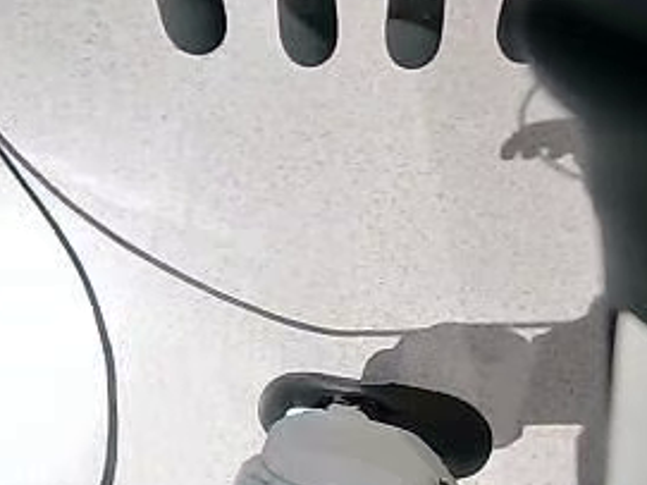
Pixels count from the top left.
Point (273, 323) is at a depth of 0.624 m.
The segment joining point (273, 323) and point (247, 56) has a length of 0.238 m.
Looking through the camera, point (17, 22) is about 0.632 m away.
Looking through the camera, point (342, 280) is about 0.637 m away.
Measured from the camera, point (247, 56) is 0.655 m away.
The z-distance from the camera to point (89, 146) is 0.626 m.
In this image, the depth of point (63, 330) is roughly 0.601 m.
